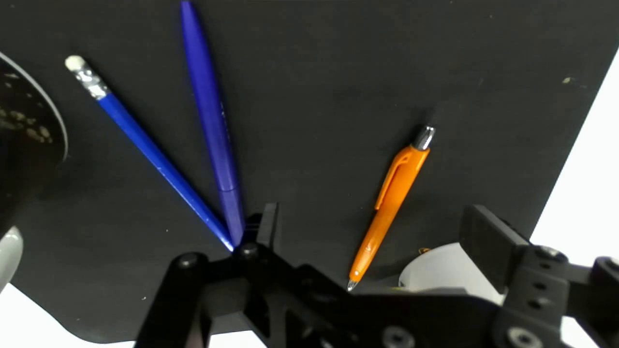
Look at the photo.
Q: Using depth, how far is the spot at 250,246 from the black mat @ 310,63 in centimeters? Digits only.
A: 8.4
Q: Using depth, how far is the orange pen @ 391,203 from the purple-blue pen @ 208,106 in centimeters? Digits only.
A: 11.4
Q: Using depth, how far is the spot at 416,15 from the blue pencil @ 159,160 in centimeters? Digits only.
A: 13.5
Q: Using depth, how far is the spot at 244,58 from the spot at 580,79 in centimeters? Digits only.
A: 16.0
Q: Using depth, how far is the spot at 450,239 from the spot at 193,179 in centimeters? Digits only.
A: 17.5
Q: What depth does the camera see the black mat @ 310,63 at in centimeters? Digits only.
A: 14.6
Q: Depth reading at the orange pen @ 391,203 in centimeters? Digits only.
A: 19.1
